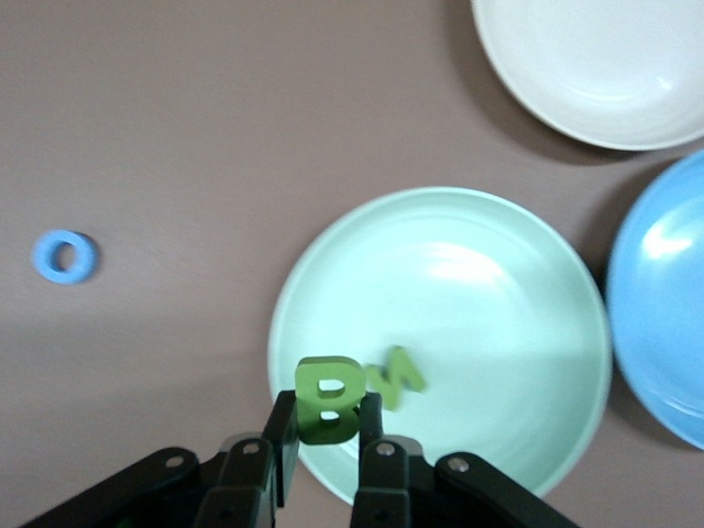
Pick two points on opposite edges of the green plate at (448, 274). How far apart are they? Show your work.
Physical span ≈ 19.6 cm
Edge pixels: (300, 259), (607, 391)
Span in the image = sqrt((607 - 300)^2 + (391 - 259)^2) = 334 px
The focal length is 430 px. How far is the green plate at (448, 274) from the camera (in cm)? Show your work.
Distance from the camera = focal length * physical span / span in the image = 430 * 19.6 / 334 = 25.2 cm
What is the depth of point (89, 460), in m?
0.262
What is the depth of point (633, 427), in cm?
28.0
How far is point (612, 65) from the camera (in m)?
0.276
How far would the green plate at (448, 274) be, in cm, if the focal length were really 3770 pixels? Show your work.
Distance from the camera = focal length * physical span / span in the image = 3770 * 19.6 / 334 = 221.2 cm
